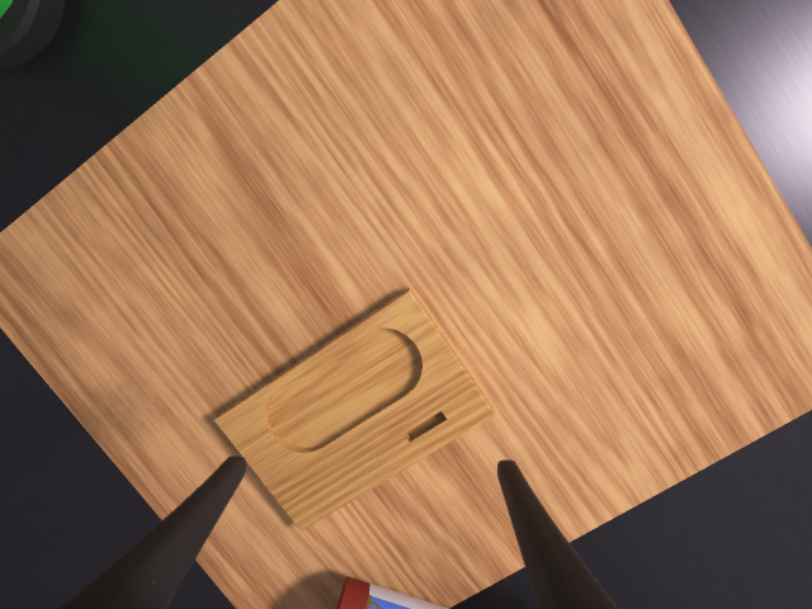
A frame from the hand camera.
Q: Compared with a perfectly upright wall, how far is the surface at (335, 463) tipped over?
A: 90°.
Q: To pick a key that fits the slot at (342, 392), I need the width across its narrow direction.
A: 1.8 inches.
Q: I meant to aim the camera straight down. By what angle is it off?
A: 13°.
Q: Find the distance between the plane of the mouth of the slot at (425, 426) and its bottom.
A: 0.3 inches.
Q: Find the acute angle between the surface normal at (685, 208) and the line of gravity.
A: 0°.
